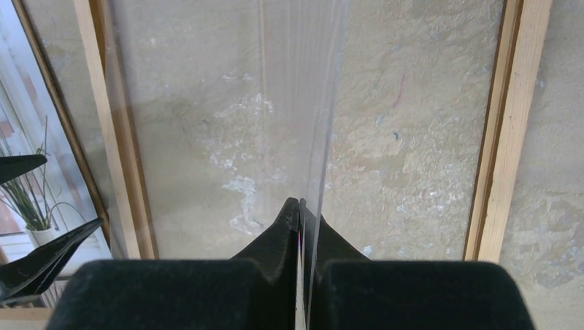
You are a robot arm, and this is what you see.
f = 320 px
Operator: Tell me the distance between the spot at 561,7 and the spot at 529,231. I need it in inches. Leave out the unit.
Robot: 6.1
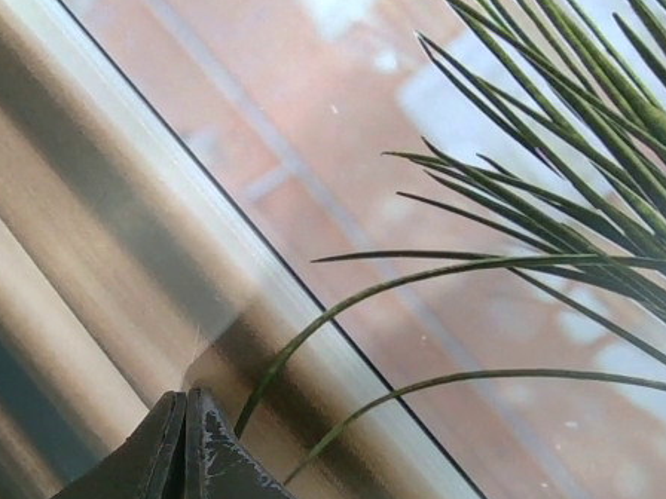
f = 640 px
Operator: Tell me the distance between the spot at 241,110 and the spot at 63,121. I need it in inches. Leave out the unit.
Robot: 1.6
